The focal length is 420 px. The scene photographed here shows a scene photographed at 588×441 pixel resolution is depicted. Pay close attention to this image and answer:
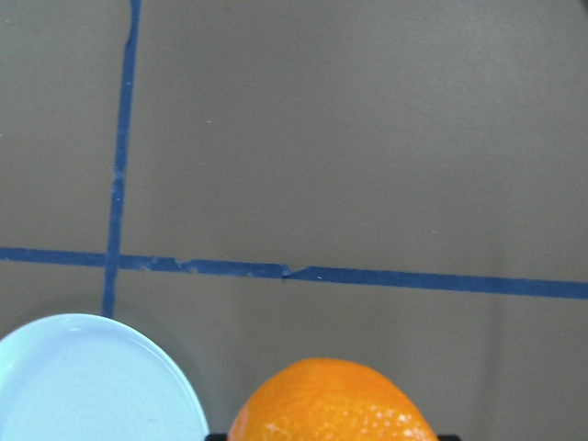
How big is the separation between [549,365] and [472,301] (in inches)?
2.21

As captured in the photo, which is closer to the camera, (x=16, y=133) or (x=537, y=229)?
(x=537, y=229)

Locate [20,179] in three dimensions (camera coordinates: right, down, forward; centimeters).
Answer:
(-20.7, -3.0, 32.0)

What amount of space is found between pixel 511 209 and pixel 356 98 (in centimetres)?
12.2

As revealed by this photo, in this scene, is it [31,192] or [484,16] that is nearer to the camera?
[484,16]

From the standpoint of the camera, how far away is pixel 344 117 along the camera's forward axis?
286mm

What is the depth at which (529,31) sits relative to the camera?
27.4 cm

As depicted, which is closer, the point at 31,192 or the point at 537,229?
the point at 537,229

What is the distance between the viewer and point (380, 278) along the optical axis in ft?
0.89

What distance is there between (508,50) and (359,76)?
9.6 cm

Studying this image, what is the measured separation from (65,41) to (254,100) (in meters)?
0.16

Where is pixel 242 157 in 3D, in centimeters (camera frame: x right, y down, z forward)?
(-3.7, -4.3, 29.4)

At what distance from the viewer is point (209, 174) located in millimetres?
296

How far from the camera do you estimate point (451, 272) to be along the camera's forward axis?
0.27m

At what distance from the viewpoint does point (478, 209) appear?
267 mm

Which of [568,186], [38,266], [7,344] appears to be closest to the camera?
[568,186]

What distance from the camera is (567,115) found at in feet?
0.87

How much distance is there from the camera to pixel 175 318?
288 millimetres

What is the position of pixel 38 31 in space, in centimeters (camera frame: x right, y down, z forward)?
(-20.2, -14.7, 33.2)

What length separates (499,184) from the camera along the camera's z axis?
267 millimetres

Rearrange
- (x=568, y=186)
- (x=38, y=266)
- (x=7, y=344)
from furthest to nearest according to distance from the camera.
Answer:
(x=38, y=266)
(x=7, y=344)
(x=568, y=186)

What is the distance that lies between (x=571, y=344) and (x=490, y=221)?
0.09 meters

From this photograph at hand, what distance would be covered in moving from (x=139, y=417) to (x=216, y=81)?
23.6 centimetres
